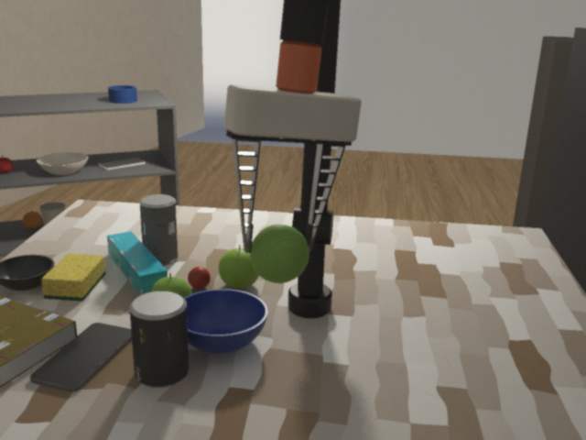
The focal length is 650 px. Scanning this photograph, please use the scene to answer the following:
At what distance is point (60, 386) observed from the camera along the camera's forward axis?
84.7cm

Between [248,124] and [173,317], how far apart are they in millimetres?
333

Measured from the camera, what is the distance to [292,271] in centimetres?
65.2

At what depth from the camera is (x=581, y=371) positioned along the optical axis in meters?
0.92

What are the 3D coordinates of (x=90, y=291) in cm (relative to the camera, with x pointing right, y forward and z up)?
(-34.7, 110.2, -12.1)

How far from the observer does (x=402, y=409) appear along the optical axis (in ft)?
2.73

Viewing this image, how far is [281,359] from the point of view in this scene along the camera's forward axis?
3.053ft

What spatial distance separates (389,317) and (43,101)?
1.68m

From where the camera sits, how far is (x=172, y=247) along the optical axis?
3.968 feet

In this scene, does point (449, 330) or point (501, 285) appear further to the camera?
point (501, 285)

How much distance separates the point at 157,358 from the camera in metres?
0.84

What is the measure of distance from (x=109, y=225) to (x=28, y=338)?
507mm

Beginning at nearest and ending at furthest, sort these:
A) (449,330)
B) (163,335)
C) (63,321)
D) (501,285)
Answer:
1. (163,335)
2. (63,321)
3. (449,330)
4. (501,285)

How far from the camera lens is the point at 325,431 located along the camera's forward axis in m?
0.79

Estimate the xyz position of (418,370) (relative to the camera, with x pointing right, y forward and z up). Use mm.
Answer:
(178, 914, -213)

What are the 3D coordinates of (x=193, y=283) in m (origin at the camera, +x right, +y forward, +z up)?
(-0.171, 1.108, -0.109)

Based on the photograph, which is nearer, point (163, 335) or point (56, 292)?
point (163, 335)

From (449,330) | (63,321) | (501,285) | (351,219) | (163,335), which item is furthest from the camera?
(351,219)

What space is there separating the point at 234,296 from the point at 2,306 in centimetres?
35.7

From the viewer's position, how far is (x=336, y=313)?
3.476 feet

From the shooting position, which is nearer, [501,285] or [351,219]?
[501,285]

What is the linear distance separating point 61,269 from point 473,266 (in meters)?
0.76

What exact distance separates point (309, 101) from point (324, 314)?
50.7 centimetres
